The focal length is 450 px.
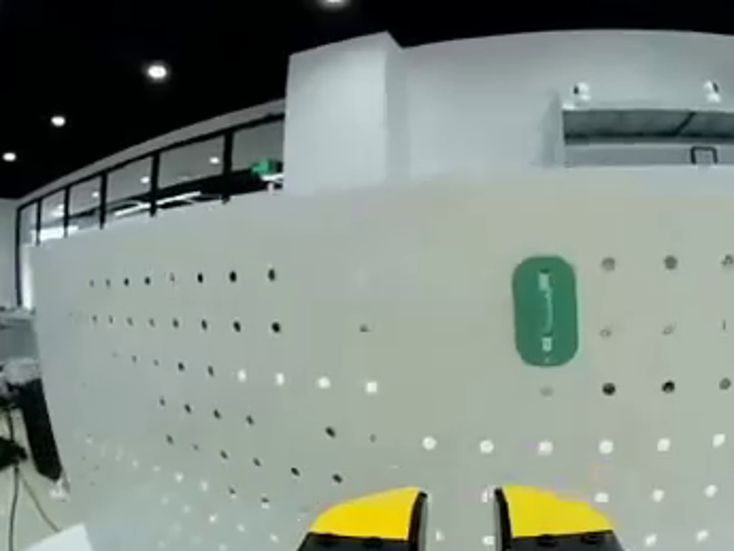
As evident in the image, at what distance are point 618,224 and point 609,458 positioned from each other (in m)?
0.099

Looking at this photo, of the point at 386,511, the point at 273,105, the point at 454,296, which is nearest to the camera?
the point at 386,511

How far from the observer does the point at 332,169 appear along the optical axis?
2.646 metres

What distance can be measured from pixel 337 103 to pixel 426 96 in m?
0.566

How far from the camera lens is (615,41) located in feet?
7.329

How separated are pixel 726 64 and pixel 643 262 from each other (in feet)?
10.130

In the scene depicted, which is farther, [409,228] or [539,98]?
[539,98]

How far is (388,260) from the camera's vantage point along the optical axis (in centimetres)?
19.4

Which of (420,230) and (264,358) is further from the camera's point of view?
(264,358)

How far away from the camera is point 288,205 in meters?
0.215

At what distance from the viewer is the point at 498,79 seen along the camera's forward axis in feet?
8.240

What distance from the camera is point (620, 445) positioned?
15.5 cm

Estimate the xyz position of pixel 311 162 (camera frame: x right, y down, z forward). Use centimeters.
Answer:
(-35.5, -68.6, 270.3)

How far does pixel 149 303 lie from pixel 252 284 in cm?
9.0

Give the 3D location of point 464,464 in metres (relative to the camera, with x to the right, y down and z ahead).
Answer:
(0.041, 0.084, 0.184)

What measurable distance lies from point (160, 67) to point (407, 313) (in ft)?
12.073

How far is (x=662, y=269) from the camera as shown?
147 millimetres

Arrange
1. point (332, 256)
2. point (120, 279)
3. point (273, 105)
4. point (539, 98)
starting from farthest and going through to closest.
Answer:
1. point (273, 105)
2. point (539, 98)
3. point (120, 279)
4. point (332, 256)

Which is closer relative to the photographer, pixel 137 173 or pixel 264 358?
pixel 264 358

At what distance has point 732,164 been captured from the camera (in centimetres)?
195.4

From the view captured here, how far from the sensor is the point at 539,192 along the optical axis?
0.546 ft

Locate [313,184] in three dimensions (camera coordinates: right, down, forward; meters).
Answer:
(-0.334, -0.551, 2.695)

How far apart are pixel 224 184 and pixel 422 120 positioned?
2.051 m
